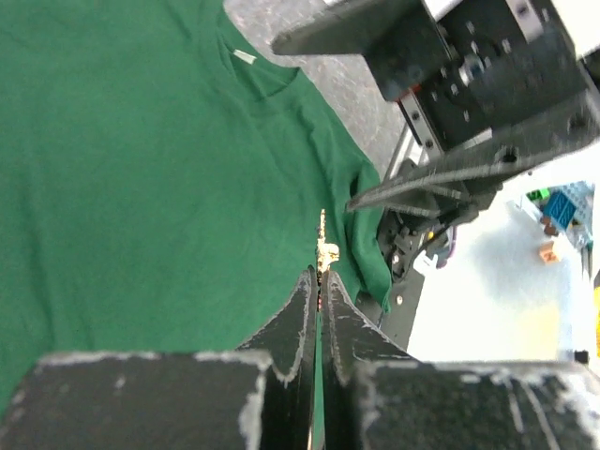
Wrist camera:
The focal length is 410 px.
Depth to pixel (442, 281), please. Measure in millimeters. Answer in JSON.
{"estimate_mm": 589}
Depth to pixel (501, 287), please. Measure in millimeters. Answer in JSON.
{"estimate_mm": 666}
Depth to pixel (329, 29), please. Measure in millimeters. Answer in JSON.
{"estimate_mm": 207}
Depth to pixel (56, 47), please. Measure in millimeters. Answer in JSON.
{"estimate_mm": 396}
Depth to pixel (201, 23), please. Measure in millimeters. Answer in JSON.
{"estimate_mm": 497}
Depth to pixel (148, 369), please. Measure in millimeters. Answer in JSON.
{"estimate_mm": 33}
